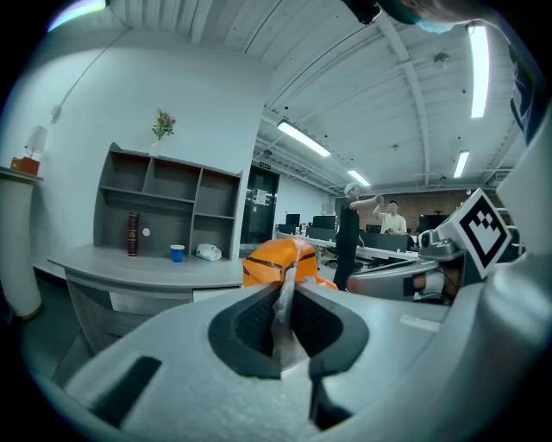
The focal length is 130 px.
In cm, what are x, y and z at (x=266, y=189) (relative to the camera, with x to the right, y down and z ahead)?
(-39.7, -99.6, 415.6)

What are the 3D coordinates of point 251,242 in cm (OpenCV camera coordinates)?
(-82.9, 68.3, 393.5)

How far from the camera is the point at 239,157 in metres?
0.943

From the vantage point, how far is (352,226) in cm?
147.4

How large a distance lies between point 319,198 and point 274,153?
287.6 cm

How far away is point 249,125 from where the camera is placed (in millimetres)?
976

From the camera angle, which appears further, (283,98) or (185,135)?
(283,98)

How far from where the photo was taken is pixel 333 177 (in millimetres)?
4224

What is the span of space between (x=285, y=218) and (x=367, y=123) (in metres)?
3.378

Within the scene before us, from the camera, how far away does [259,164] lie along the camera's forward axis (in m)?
3.403

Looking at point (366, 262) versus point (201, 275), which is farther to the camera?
point (366, 262)

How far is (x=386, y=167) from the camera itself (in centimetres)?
289.4

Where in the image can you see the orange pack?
[282, 258]

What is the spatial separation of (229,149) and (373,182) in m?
4.984

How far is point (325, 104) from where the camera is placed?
5.228ft

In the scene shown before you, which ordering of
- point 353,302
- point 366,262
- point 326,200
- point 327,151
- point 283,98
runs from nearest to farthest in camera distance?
point 353,302
point 283,98
point 327,151
point 366,262
point 326,200

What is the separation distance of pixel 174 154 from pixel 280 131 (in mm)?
2336

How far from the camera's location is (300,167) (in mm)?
3919
